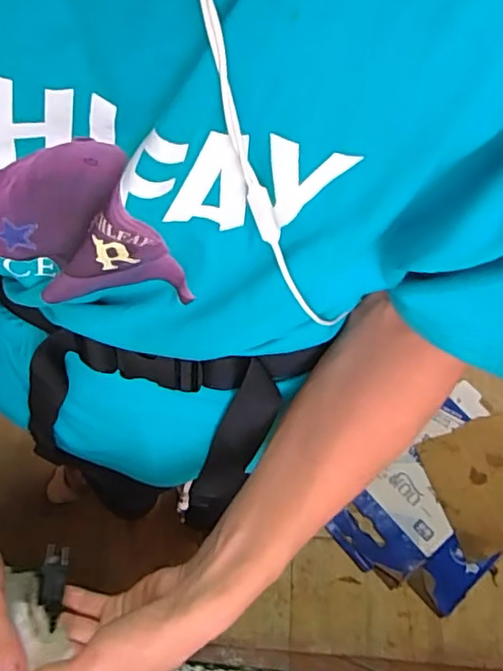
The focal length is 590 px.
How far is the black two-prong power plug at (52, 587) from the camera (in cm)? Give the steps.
Endpoints: (60, 547), (51, 631)
Physical size ≈ 6.2 cm
Size in the image = √((60 - 51)² + (631 - 547)²) = 84 px
Distance from the camera = focal length × physical size / size in the image = 590 × 6.2 / 84 = 43.5 cm
